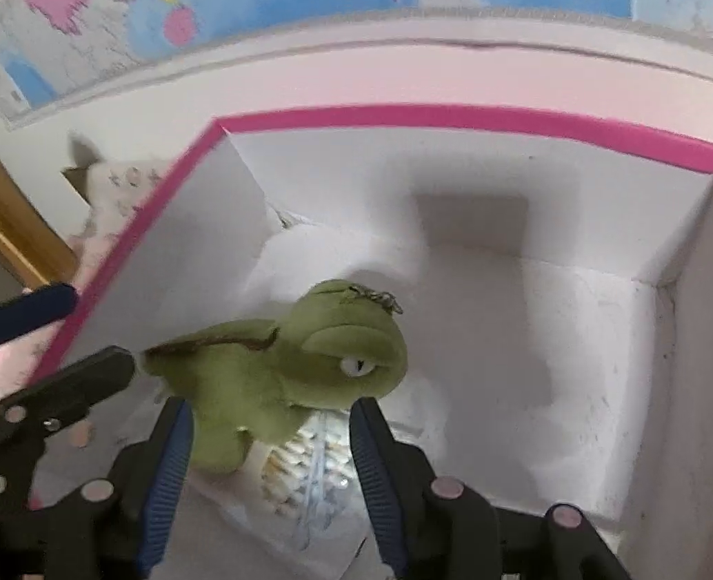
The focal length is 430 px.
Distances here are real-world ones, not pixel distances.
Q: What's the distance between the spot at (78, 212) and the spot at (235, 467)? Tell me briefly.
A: Roughly 67.8 centimetres in a straight line.
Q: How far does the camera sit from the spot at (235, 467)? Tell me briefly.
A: Estimated at 19.6 centimetres.
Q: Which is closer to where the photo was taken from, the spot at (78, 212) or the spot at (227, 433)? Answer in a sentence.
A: The spot at (227, 433) is closer.
